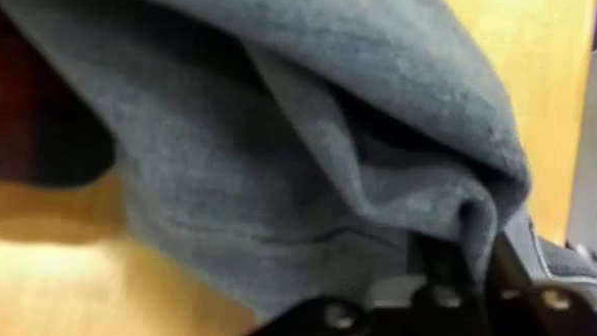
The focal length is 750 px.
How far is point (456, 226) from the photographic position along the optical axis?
0.14 metres

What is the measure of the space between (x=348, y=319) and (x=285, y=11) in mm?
51

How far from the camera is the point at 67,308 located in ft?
0.78

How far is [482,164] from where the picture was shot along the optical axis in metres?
0.15

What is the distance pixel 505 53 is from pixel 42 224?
18.2 cm

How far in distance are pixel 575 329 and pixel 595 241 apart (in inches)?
12.19

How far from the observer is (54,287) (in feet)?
0.78

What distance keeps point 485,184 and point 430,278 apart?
0.077ft

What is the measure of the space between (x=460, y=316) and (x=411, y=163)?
0.04 metres

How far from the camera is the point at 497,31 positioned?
29.6 cm

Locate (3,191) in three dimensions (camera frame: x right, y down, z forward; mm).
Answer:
(-93, 8, 241)

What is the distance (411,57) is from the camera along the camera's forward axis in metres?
0.13

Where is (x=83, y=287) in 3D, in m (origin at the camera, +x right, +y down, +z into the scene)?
(-0.068, 0.038, 0.240)

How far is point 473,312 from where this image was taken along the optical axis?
12.1cm

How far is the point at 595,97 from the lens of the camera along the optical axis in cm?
38.8

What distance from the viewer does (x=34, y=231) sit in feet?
0.79

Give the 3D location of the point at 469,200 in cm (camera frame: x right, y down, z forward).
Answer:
(3.3, 0.6, 14.3)
